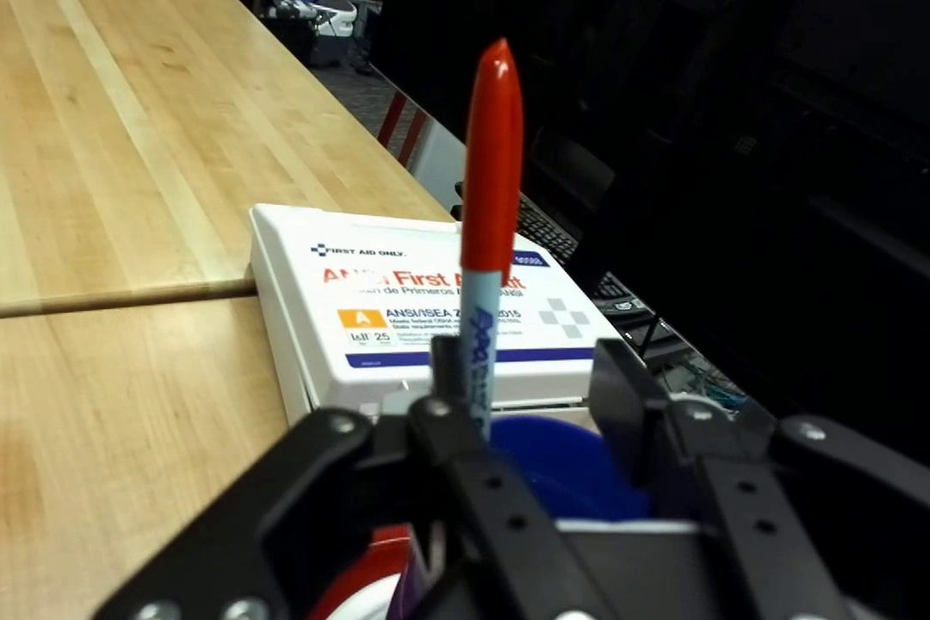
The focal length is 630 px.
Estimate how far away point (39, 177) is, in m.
0.48
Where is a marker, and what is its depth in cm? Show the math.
Pixel: (492, 198)
Opposite edges: (461, 234), (513, 239)
Span in the image = √((513 - 461)² + (239 - 234)²) = 52 px
Actual span ≈ 1.3 cm
Distance from the camera = focal length × actual span / span in the image = 630 × 1.3 / 52 = 15.8 cm
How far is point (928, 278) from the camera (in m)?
0.68
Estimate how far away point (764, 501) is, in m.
0.09
